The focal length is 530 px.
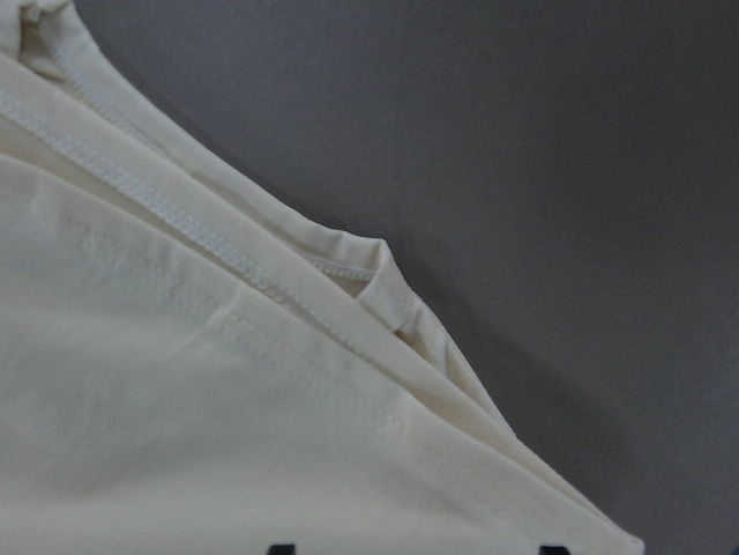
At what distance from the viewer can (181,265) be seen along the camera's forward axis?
0.196 metres

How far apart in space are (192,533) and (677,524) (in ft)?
0.584

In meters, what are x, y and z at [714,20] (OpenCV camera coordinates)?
(0.126, -0.093, 0.194)

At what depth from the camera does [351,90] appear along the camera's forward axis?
198 mm

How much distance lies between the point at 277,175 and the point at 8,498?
0.158 meters

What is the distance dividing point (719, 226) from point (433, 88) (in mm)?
117

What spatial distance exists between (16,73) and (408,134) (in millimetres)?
148

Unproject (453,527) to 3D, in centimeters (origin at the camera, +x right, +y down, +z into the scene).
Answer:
(3.0, 9.3, 19.7)

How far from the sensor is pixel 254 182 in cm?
19.9

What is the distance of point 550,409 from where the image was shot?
0.198 metres

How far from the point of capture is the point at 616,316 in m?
0.197

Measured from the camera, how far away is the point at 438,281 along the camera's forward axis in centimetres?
19.8

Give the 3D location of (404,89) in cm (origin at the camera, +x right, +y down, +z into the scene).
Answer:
(1.2, -6.9, 19.7)

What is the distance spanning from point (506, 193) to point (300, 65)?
90 mm

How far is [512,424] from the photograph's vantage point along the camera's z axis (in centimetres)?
19.8

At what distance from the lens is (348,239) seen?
0.195 metres

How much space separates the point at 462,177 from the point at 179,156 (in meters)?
0.105

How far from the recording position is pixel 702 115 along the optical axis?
195 millimetres
